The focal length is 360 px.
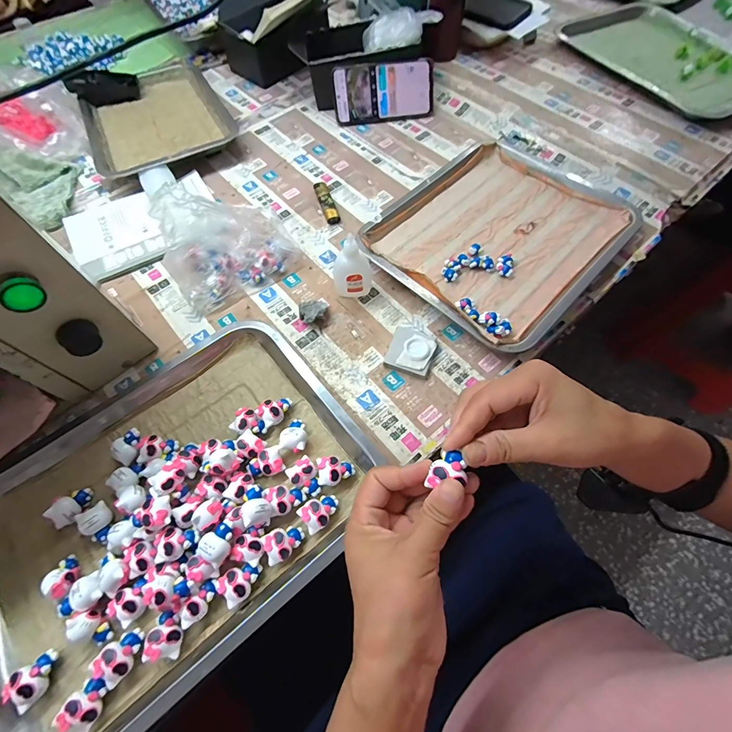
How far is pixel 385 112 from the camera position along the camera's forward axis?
1.969 ft

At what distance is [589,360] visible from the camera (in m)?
1.137

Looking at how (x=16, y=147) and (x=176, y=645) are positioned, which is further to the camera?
(x=16, y=147)

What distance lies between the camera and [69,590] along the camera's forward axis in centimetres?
29.8

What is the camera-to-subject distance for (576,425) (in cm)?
23.2

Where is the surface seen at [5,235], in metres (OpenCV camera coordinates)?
(-0.254, -0.092, 0.256)

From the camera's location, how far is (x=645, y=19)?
66.1cm

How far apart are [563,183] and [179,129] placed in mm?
604

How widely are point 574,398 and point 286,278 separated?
0.358 meters

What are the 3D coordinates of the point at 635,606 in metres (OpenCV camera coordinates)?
(0.648, 0.578, 0.871)

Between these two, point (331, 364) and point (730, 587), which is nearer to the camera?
point (331, 364)

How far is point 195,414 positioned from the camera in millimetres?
382

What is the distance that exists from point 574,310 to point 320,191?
380 millimetres

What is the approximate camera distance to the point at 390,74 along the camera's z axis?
574mm

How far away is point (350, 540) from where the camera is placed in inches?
9.69

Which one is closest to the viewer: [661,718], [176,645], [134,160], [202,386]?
[661,718]

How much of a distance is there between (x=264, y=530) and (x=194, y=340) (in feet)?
0.767

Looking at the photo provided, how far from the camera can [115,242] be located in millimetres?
488

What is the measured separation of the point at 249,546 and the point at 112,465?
171 millimetres

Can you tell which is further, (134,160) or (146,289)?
(134,160)

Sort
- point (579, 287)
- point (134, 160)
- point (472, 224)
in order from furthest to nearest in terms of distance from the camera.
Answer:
point (134, 160)
point (472, 224)
point (579, 287)

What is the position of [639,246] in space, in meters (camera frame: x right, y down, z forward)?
(0.361, -0.158, 0.480)

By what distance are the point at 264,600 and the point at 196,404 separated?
200 millimetres
